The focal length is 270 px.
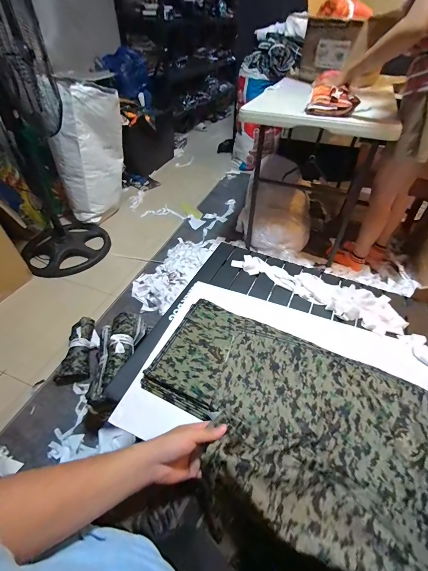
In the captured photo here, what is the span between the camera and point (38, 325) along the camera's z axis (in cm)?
129.1

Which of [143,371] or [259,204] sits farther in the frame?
[259,204]

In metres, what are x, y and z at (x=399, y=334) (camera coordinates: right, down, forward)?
(0.469, 0.123, 0.693)

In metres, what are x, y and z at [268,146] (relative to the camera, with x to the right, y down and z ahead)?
(0.511, -1.302, 2.528)

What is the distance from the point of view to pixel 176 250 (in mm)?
1683

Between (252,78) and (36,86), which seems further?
(252,78)

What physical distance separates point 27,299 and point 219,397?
125.7 centimetres

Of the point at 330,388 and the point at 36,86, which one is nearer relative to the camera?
the point at 330,388

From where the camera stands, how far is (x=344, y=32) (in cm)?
135.1

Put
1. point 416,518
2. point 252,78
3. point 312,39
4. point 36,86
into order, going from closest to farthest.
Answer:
point 416,518 < point 36,86 < point 312,39 < point 252,78

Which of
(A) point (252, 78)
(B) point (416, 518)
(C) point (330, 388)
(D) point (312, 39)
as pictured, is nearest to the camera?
(B) point (416, 518)

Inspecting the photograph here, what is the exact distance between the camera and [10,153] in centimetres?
156.0

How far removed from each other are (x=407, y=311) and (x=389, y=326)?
113 millimetres

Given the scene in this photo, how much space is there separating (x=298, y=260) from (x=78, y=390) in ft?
4.127

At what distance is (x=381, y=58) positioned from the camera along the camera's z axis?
0.898 m

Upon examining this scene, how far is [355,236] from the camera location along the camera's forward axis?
1.555 m

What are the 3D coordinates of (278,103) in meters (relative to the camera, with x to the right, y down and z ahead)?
(0.295, -0.831, 1.232)

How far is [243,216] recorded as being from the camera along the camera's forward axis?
1.829 m

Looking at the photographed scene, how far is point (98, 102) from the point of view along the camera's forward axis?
152.5 centimetres

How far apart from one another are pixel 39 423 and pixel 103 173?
4.780 feet

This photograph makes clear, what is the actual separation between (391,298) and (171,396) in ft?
2.224

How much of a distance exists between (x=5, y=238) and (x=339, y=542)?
165.5cm

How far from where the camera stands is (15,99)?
118.7cm
